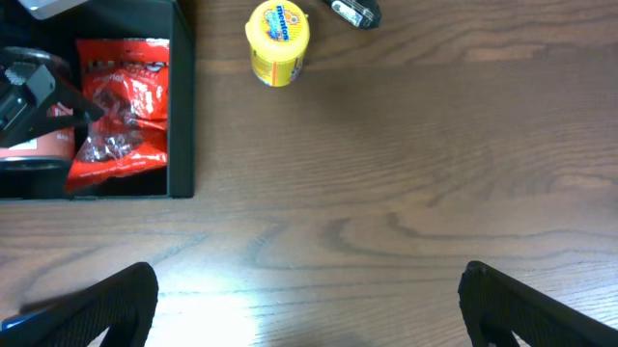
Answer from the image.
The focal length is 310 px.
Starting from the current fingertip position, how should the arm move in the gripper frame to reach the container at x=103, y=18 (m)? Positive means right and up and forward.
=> [-0.191, +0.081, +0.250]
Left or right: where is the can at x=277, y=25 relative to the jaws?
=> left
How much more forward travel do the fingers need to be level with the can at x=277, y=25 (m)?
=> 0.235
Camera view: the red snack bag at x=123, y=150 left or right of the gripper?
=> left
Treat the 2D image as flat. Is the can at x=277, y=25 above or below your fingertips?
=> above
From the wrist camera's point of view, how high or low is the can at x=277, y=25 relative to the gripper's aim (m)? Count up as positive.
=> +0.075
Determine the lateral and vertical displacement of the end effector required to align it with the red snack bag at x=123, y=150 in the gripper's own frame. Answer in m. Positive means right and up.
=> [-0.170, -0.030]
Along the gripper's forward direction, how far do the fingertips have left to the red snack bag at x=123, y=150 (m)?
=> 0.196
